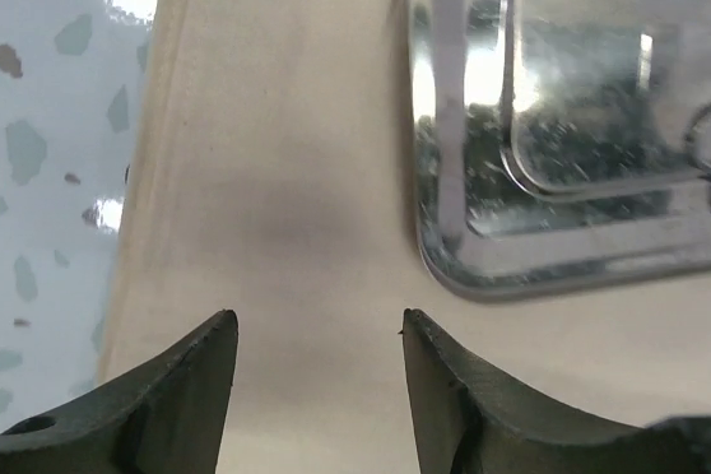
<question>Teleop check — nudging the hand 0.036 m forward, would it still be short of the small shiny rectangular steel tray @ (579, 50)?</question>
<answer>Yes.</answer>
<question>To get my fingers lined up with the small shiny rectangular steel tray, which way and how far do I move sideways in m?</question>
<answer>Maybe 0.088 m to the right.</answer>
